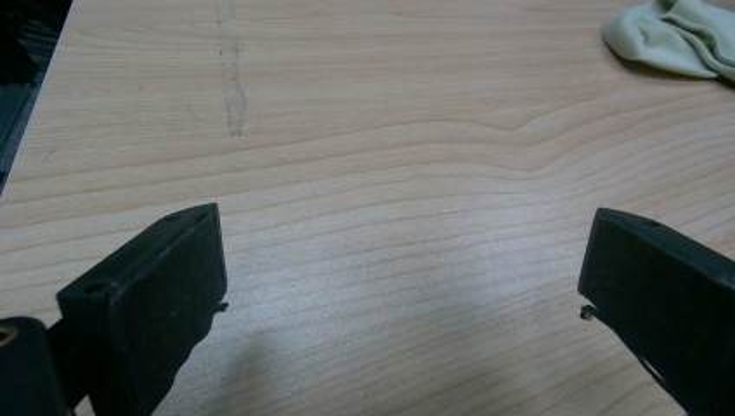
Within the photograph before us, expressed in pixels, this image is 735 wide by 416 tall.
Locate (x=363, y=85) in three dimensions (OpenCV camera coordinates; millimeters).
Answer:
(-2, -61, 189)

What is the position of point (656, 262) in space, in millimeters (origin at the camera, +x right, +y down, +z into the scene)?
(56, 11, 72)

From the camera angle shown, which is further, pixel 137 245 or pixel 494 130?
pixel 494 130

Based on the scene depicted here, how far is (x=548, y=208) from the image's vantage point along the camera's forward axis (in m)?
0.15

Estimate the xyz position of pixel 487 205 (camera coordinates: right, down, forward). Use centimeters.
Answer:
(4.7, -0.1, 14.6)

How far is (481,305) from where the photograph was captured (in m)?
0.12

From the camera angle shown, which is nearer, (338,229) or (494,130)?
(338,229)

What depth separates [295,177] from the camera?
148mm

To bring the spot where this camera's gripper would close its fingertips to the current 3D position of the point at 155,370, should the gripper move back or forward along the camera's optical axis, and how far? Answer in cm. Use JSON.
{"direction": "back", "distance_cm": 5.0}

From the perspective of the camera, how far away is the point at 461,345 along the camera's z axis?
0.11 meters

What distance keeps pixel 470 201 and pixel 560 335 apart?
5.6cm

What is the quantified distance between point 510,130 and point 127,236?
0.531ft

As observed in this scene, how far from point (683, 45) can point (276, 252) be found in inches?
10.39

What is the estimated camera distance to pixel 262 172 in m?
0.15

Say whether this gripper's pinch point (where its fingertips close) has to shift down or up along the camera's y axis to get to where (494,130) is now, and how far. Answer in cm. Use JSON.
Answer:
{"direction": "up", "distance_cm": 4.3}

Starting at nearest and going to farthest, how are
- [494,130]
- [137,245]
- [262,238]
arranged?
[137,245] < [262,238] < [494,130]

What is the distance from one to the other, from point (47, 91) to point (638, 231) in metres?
0.23

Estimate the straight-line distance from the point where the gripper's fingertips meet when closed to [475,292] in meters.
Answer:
0.03

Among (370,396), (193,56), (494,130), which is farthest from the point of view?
(193,56)

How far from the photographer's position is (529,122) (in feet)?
0.59

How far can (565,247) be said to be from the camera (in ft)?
0.45

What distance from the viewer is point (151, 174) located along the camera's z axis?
145 mm

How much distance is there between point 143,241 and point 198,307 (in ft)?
0.06

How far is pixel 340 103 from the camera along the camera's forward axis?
0.18 meters

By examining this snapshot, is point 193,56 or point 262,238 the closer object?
point 262,238

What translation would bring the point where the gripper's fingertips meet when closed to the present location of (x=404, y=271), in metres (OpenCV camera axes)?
(0.003, 0.014, 0.013)
